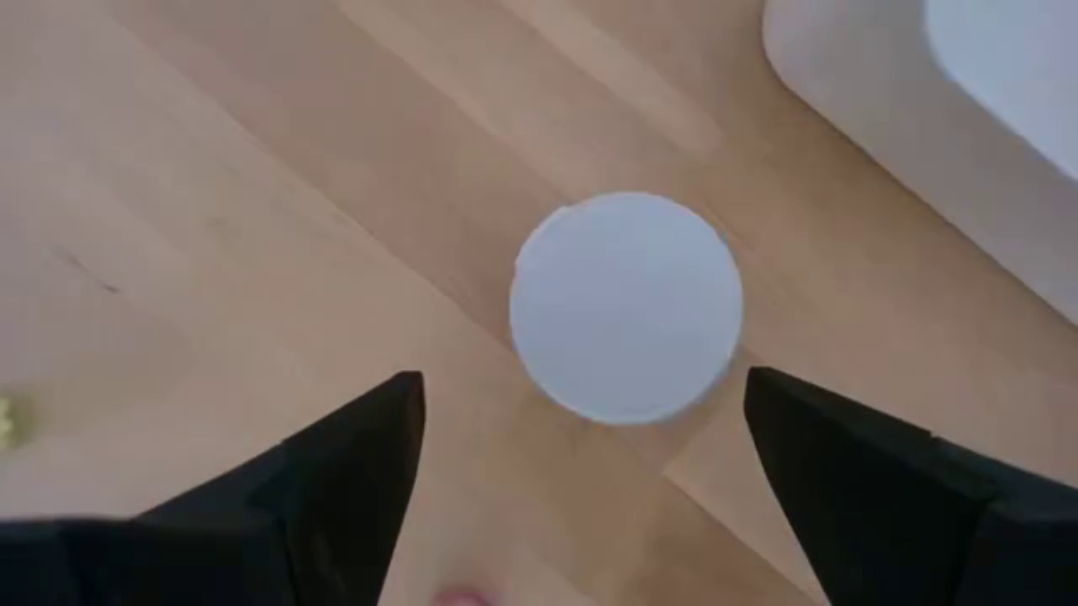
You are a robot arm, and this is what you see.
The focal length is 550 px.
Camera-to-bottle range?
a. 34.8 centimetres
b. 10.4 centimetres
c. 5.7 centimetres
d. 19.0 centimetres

b. 10.4 centimetres

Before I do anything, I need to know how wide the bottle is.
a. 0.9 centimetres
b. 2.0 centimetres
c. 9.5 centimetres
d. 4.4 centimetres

d. 4.4 centimetres

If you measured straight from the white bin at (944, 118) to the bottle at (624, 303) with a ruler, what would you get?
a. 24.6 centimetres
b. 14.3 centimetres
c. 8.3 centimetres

c. 8.3 centimetres

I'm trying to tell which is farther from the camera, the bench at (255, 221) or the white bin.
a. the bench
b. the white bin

a. the bench

